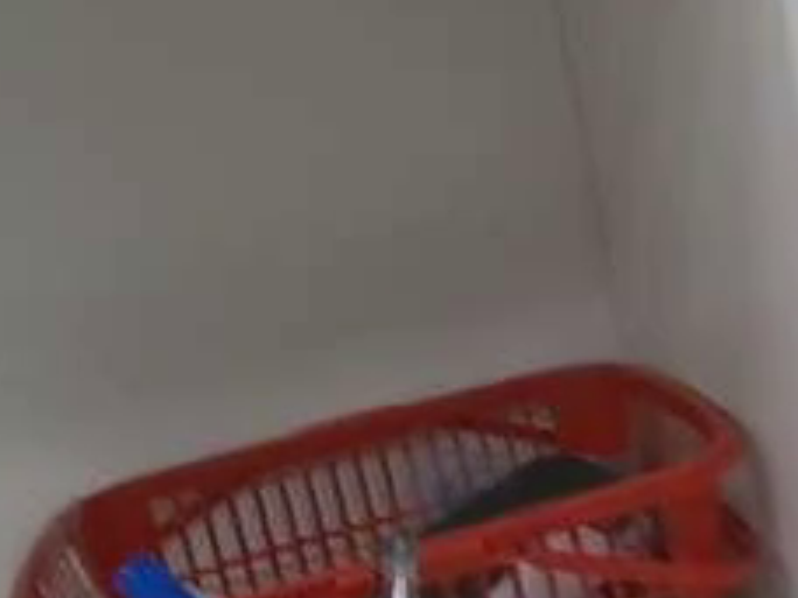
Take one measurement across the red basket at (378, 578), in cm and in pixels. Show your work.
Real size ~ 25.3 cm
Edges: (19, 578), (747, 578)
Size in pixels = 747 - 19 = 728 px
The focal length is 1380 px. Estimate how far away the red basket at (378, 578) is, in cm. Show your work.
Distance = focal length * real size / size in pixels = 1380 * 25.3 / 728 = 48.0 cm
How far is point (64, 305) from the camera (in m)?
0.555
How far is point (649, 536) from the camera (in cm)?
45.7
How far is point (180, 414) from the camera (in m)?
0.576
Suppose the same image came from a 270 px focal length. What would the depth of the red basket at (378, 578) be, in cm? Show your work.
Distance = focal length * real size / size in pixels = 270 * 25.3 / 728 = 9.4 cm
